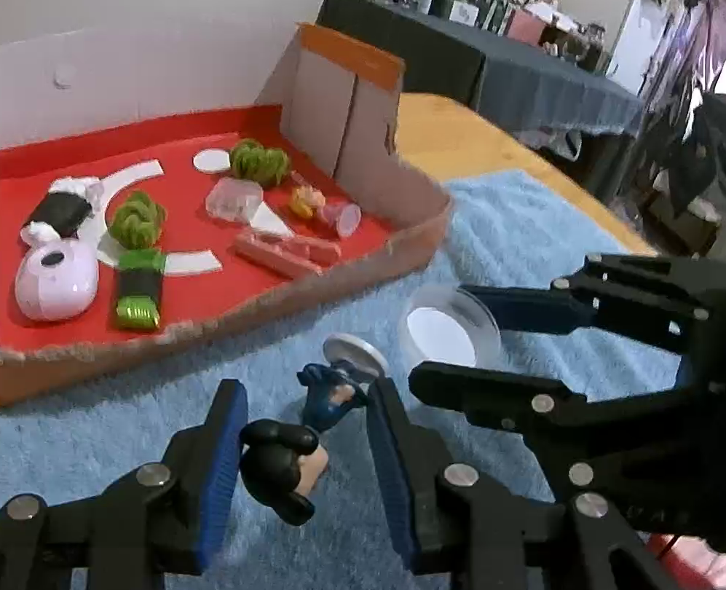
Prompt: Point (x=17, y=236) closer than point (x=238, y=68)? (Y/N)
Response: Y

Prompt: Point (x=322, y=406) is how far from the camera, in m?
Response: Approximately 0.123 m.

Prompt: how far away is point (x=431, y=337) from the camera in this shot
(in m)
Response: That's 0.175 m.

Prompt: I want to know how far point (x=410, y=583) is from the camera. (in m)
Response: 0.157 m, roughly.

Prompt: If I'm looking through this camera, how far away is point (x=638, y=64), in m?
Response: Roughly 1.646 m from the viewpoint.

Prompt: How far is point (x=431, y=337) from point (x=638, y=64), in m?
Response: Somewhere around 2.271 m.

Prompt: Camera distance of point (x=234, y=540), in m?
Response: 0.152 m, roughly.

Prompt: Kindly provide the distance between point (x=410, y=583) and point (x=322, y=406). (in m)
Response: The distance is about 0.100 m.

